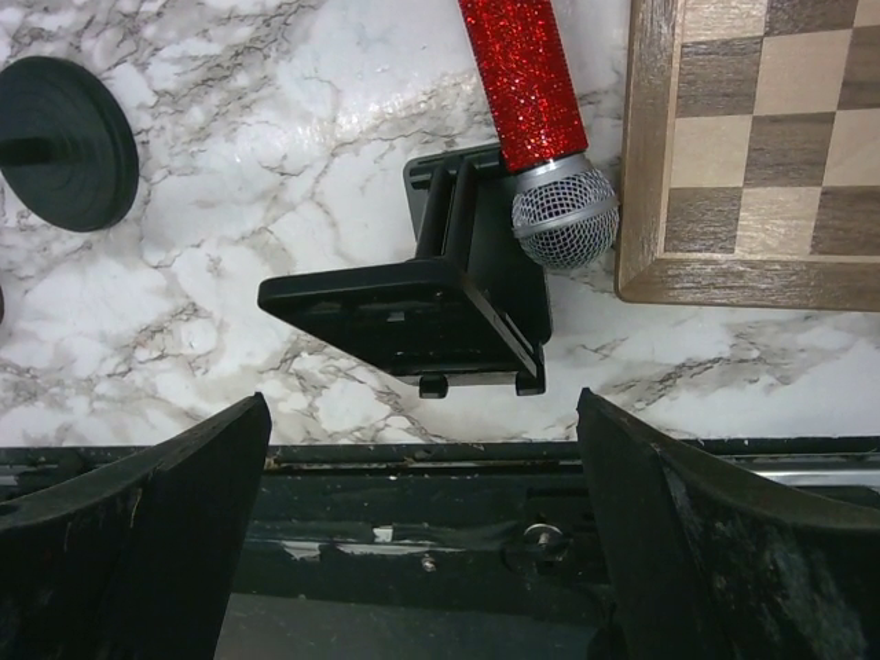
Should a hand pushing the red glitter microphone toward the gripper rest on its left side, camera's view?
no
If the camera turned away from the wooden chessboard at (752, 129) by mistake, from which edge of the view would the wooden chessboard at (752, 129) leave, left or right?
right
Which half of the frame is the worse place to drop a tool that must not touch the black stand at (69, 151), left or right?
left
